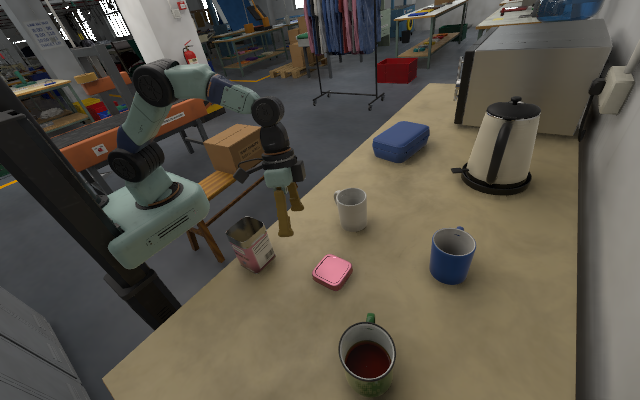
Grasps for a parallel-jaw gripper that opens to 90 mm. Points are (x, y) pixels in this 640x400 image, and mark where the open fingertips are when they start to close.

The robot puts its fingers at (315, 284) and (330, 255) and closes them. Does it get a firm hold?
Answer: Yes

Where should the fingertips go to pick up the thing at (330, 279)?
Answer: [[309, 277], [343, 289]]

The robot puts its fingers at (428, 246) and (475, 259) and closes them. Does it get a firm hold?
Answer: Yes

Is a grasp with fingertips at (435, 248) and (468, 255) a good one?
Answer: No

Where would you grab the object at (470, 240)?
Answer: [[428, 245], [476, 257]]

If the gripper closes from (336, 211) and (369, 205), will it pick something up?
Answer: Yes

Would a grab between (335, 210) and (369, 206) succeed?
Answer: Yes

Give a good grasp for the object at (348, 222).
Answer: [[335, 207], [368, 204]]

